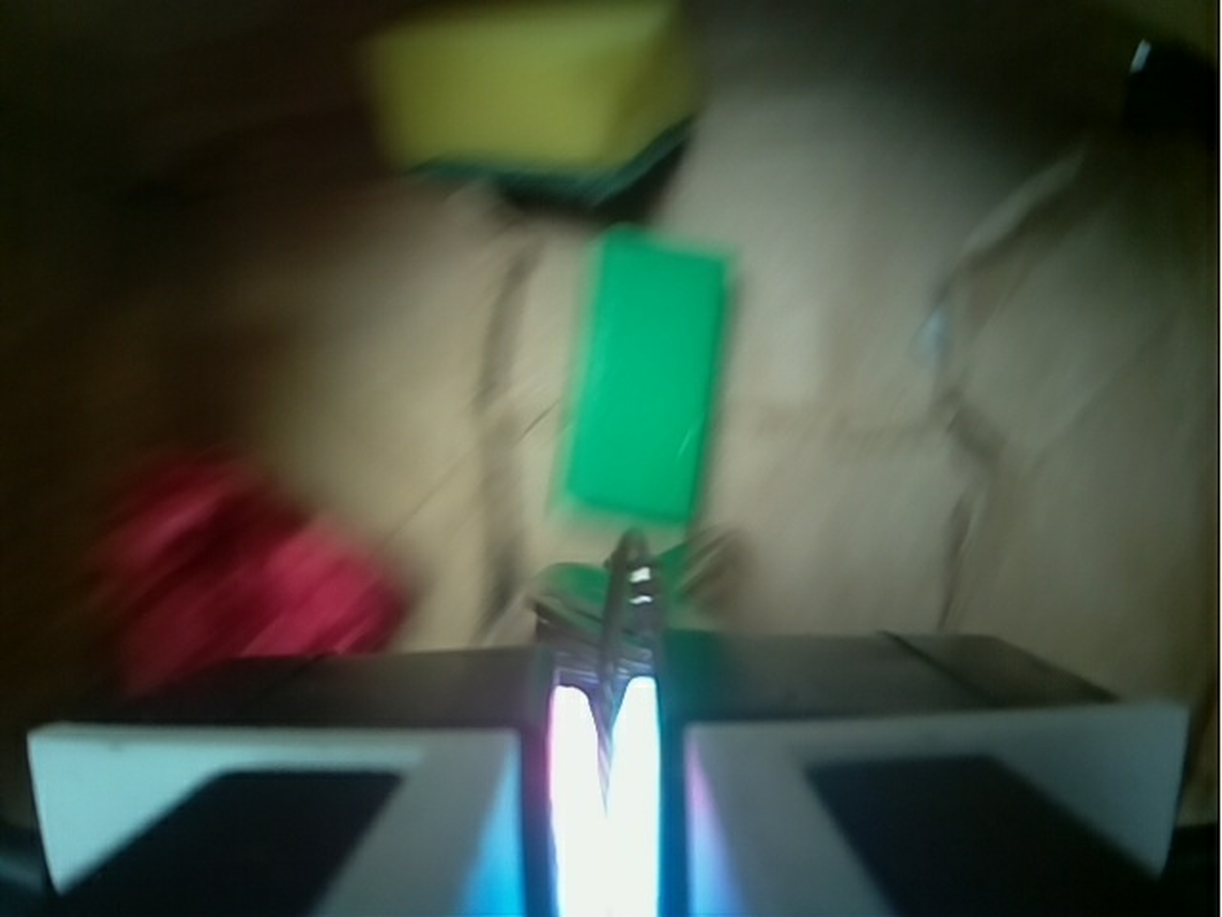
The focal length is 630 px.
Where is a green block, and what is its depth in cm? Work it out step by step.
Position in the image: (646, 373)
Opposite edges: (623, 519), (667, 242)
Size in the image = √((667 - 623)² + (519 - 242)²) = 280 px
Physical size ≈ 6.0 cm
Depth = focal length × physical size / size in the image = 630 × 6.0 / 280 = 13.5 cm
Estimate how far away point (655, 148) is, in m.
0.130
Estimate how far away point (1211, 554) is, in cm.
12.5
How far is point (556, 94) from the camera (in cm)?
11.0
